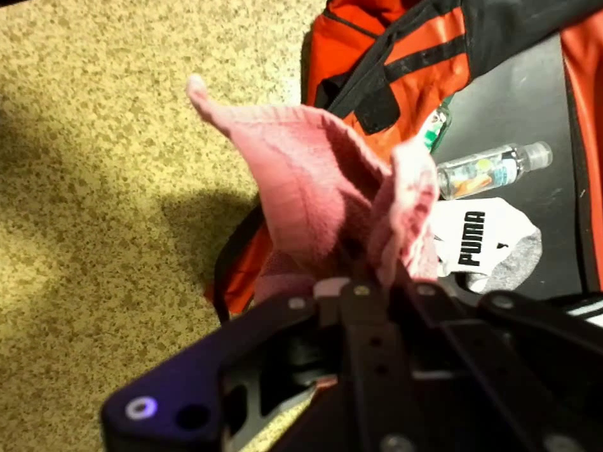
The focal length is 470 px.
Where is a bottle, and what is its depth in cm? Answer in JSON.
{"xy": [487, 170], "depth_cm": 40.8}
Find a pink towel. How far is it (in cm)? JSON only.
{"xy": [348, 203], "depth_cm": 15.9}
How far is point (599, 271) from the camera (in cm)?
45.7
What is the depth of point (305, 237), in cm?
16.1
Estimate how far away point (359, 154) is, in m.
0.162
